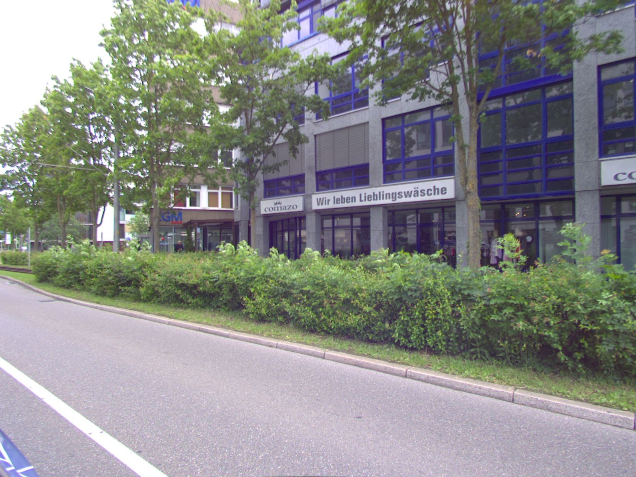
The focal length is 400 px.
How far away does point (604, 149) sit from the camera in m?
12.3

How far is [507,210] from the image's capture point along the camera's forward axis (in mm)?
16530

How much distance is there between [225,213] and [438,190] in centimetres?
2101

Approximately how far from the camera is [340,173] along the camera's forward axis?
60.5ft

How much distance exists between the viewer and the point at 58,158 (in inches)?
1175

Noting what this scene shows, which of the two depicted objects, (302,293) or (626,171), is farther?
(626,171)

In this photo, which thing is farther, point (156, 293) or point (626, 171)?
point (626, 171)

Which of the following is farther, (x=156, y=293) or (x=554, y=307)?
(x=156, y=293)

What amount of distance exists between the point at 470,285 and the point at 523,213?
16.5 metres

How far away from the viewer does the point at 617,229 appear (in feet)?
46.4

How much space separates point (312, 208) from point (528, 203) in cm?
916

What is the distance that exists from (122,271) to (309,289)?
21.6 feet

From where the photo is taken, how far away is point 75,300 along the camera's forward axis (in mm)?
11796

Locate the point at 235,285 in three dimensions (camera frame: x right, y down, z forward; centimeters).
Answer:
(-168, 94, 805)

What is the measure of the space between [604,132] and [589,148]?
0.58m

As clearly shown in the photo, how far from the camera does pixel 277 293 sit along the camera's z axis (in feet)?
24.6

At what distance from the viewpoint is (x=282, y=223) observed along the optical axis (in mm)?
26034

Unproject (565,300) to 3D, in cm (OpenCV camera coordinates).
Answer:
(257, 63, 420)

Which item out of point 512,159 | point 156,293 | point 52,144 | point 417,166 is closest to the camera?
point 156,293

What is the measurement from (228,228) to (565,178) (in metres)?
24.7

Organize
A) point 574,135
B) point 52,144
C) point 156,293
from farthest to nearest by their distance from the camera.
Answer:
1. point 52,144
2. point 574,135
3. point 156,293

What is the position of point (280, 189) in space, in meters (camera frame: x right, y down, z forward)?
(-2.02, -2.55, 21.01)

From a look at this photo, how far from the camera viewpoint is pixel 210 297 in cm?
878
